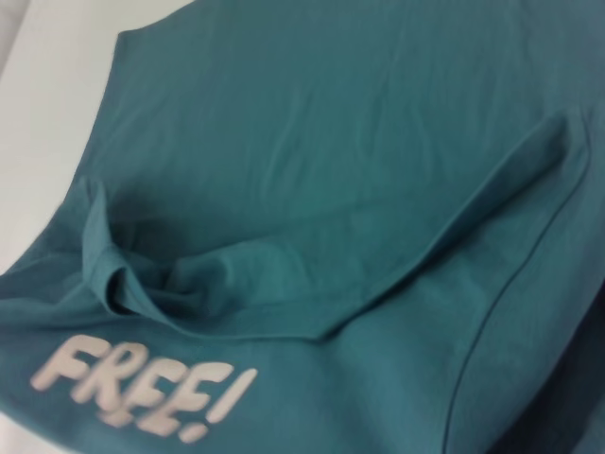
Comparing the surface at (357, 225) and the surface at (514, 192), the smaller distance from the camera belongs to the surface at (514, 192).
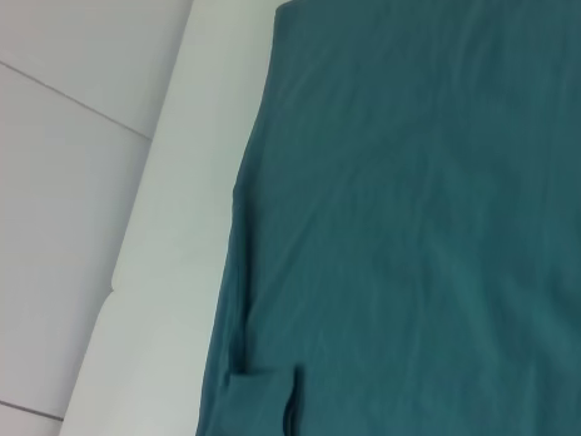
Comparing the surface at (127, 5) and the surface at (351, 155), the smaller distance from the camera belongs to the surface at (351, 155).
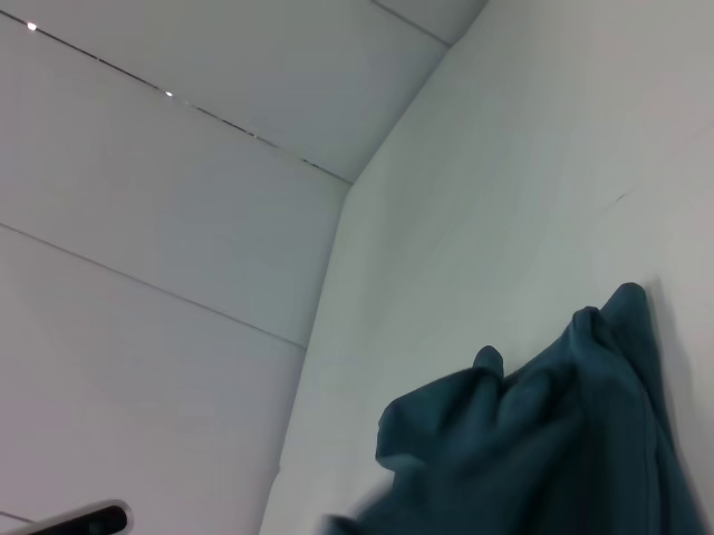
Comparing the surface at (151, 501) and the surface at (264, 332), the smaller distance from the camera belongs to the surface at (151, 501).
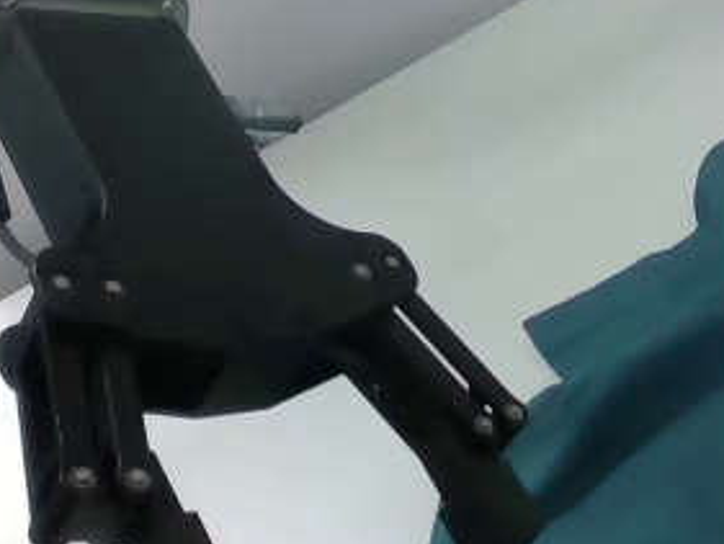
Comparing the surface at (462, 320) and the surface at (94, 421), the smaller distance from the camera belongs to the surface at (94, 421).
